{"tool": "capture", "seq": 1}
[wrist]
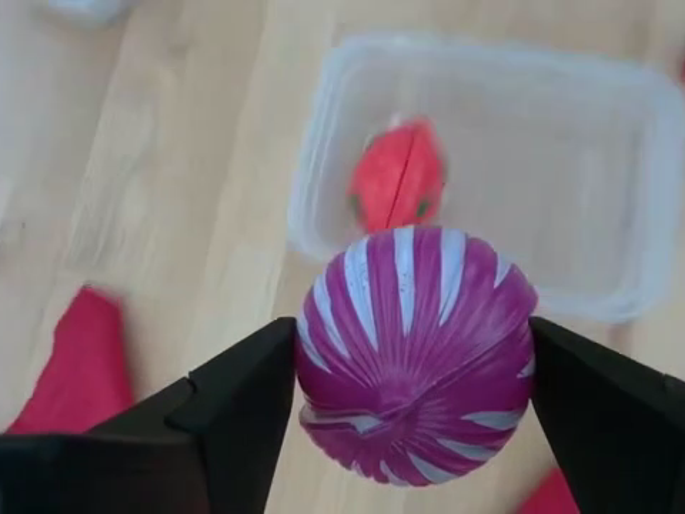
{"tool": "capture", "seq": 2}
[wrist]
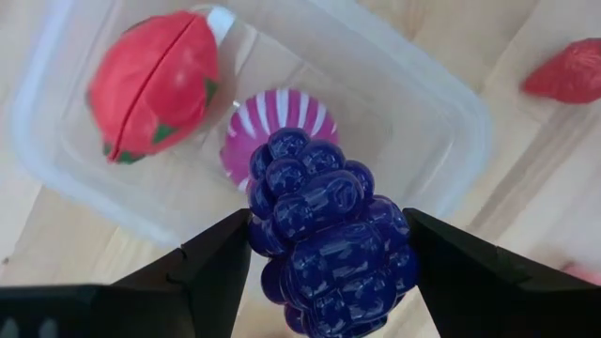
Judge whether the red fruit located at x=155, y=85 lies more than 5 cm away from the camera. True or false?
True
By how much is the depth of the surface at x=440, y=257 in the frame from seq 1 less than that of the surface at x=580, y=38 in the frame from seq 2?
7.4 cm
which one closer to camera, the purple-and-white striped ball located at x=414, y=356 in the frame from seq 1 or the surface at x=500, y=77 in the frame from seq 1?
The purple-and-white striped ball located at x=414, y=356 in the frame from seq 1
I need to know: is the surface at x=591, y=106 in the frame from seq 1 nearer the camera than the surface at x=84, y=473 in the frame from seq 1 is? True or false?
False
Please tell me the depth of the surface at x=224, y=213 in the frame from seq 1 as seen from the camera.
Approximately 28.5 cm
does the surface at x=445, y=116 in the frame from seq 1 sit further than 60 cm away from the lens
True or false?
False
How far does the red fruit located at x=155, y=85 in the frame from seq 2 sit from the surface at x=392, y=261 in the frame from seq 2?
Approximately 11.1 cm
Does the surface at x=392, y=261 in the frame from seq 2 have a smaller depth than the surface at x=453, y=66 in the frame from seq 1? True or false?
True
